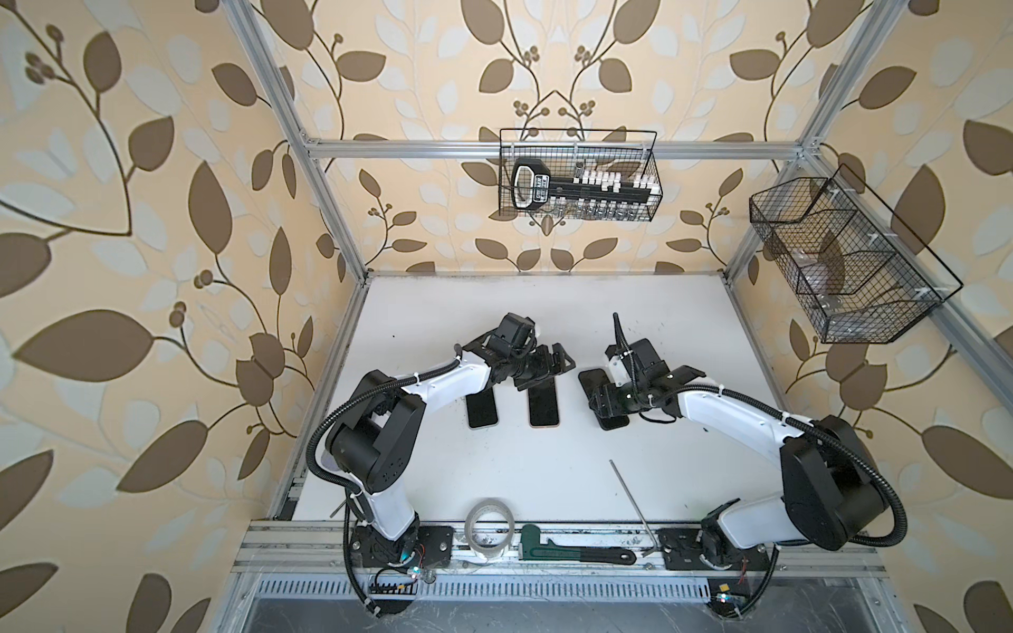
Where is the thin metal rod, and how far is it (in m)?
(657, 547), 0.755 m
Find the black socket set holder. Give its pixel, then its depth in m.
(593, 191), 0.838 m
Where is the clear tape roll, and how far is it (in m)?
(478, 507), 0.767 m
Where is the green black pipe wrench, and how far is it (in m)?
(530, 548), 0.740 m
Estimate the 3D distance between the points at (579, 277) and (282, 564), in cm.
99.9
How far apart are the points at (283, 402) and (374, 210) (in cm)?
54.8
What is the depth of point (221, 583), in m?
0.72
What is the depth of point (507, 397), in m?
0.95
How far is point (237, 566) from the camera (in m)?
0.75
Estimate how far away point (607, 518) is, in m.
0.79
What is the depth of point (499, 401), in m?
0.96
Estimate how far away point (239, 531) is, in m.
0.78
